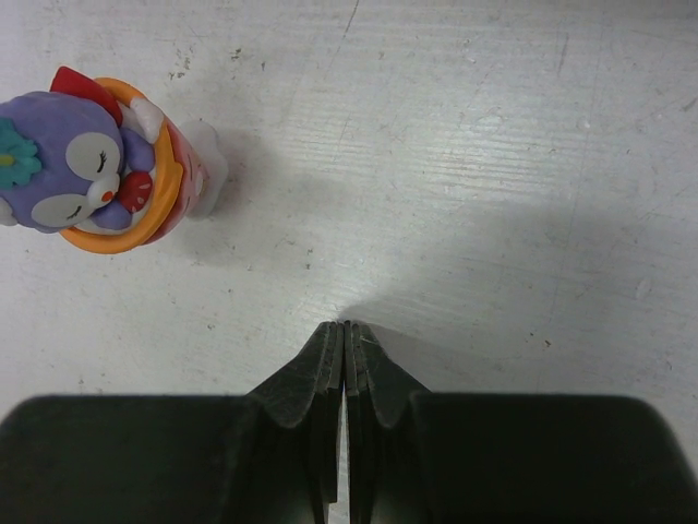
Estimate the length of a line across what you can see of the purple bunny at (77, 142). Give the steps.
Physical span ≈ 3.2 cm
Edge pixels: (77, 96), (77, 224)
Apparent span = 224 − 96 = 128 px
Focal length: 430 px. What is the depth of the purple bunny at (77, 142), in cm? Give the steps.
Depth = focal length × physical span ÷ apparent span = 430 × 3.2 ÷ 128 = 10.8 cm
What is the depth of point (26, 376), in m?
0.21
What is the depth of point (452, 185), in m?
0.14
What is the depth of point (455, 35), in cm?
13.3
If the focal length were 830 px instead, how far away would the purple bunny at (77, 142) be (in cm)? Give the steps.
Depth = focal length × physical span ÷ apparent span = 830 × 3.2 ÷ 128 = 20.8 cm
